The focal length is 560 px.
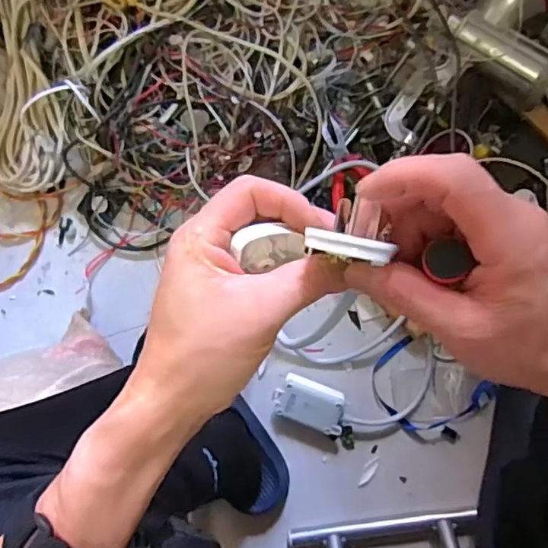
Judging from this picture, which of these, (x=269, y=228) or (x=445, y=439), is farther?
(x=445, y=439)

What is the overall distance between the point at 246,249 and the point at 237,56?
1.519 feet

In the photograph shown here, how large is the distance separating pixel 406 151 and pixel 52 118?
0.447m

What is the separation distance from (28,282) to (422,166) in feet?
2.188

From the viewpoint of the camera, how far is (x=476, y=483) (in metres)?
0.725

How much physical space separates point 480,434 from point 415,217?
0.539 metres

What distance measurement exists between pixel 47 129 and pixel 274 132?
29.5cm

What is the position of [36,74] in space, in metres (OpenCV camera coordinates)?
(-0.311, -0.260, 0.720)

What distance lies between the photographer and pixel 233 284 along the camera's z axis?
0.873ft

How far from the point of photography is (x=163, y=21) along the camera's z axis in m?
0.636

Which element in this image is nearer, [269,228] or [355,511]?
[269,228]

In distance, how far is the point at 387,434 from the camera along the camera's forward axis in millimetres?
746

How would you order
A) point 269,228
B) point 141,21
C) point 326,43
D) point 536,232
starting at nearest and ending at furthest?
point 536,232, point 269,228, point 141,21, point 326,43

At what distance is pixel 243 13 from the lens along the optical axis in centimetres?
70.0

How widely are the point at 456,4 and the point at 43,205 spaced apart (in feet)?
1.920

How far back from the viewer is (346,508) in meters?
0.751

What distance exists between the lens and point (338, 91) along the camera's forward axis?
712 mm

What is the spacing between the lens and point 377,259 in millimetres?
255

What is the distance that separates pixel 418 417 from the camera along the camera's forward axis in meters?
0.739

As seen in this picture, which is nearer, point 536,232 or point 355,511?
point 536,232

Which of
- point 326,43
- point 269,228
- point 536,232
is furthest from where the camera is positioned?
point 326,43

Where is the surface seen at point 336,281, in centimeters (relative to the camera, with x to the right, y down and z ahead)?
(3.1, 0.4, 28.0)

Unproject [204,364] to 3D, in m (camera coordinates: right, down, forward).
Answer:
(-0.033, 0.042, 0.262)
